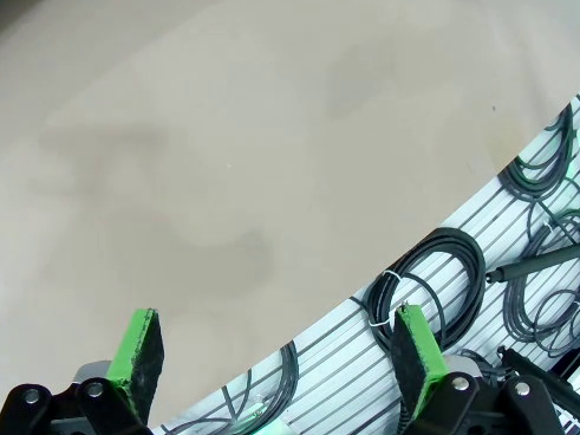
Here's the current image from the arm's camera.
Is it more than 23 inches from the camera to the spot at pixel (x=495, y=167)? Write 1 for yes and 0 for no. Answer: 0
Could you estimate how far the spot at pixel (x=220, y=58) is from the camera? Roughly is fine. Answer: 10 inches
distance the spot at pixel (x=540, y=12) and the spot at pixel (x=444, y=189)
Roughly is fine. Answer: 8 inches
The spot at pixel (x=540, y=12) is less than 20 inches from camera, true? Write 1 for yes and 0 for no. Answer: 1
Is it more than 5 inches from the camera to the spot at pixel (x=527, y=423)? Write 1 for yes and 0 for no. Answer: 0
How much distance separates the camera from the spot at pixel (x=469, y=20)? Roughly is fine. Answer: 12 inches
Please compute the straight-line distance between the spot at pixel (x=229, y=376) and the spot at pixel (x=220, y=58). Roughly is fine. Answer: 9 inches
